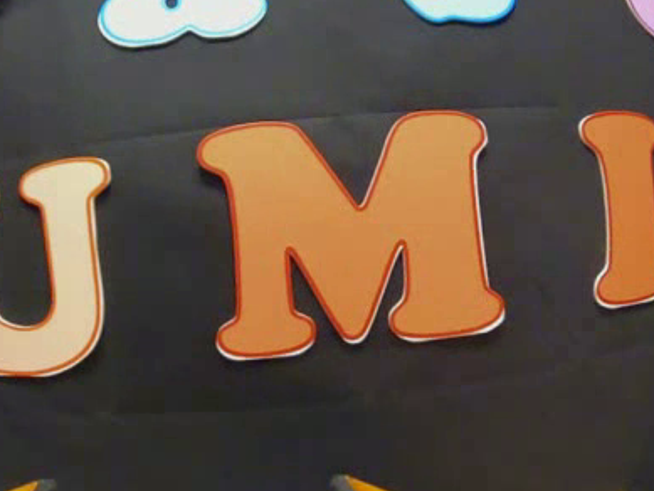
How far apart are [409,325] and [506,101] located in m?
0.376

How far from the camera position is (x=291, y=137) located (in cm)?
68.0

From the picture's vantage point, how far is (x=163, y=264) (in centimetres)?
65.6

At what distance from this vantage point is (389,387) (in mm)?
671

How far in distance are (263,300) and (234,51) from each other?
1.272 feet

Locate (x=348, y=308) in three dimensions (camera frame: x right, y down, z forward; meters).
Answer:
(0.029, 0.088, 0.667)

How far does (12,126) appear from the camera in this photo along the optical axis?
25.56 inches

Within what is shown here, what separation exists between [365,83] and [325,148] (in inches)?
4.82

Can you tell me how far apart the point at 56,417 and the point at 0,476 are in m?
0.149

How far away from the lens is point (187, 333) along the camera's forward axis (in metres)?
0.653

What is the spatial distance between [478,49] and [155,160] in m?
0.492

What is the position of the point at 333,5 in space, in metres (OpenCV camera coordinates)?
(0.029, -0.390, 0.710)

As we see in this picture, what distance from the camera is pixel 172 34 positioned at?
680 millimetres

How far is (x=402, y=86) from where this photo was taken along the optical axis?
0.698 metres

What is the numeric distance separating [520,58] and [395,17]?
0.194 m

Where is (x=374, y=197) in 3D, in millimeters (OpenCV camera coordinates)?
(61, -68, 679)

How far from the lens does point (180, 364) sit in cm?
64.9

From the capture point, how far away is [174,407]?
642 millimetres
